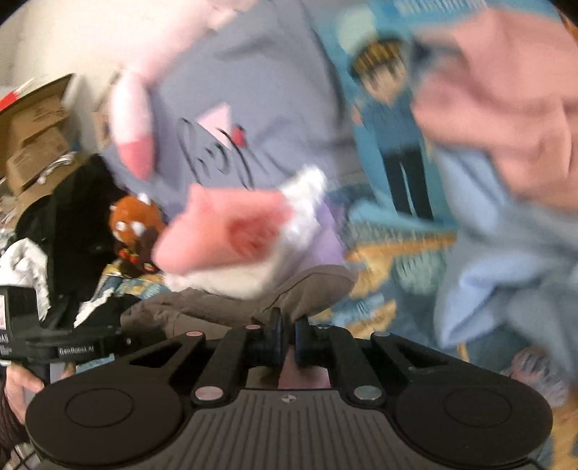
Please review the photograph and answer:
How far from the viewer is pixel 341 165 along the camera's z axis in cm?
45.1

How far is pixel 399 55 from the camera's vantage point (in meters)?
0.249

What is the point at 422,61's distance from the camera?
0.182 m

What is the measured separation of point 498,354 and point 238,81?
59.1cm

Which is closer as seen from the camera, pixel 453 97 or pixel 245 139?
pixel 453 97

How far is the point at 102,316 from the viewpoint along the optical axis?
53.1cm

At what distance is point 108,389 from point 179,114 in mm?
689

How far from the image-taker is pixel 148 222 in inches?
24.62

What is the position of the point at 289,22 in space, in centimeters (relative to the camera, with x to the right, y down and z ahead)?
(-0.2, -41.3, 35.5)

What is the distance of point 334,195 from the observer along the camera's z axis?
1.428ft

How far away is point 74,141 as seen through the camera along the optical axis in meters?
1.009

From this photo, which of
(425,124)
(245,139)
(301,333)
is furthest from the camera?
(245,139)

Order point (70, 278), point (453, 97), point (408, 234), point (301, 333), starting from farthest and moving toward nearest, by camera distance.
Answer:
point (70, 278) > point (408, 234) > point (453, 97) > point (301, 333)

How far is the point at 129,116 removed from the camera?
52.6cm

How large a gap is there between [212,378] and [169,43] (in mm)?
759

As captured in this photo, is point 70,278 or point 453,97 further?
point 70,278

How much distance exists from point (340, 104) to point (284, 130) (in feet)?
0.400

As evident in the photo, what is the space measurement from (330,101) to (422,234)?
285 mm

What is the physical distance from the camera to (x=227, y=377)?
6.1cm

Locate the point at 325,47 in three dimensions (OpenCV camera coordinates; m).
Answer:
(0.058, -0.343, 0.356)

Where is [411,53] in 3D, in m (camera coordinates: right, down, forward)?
(0.119, -0.195, 0.191)

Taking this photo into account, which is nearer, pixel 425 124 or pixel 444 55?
pixel 444 55

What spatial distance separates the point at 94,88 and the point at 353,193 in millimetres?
1247
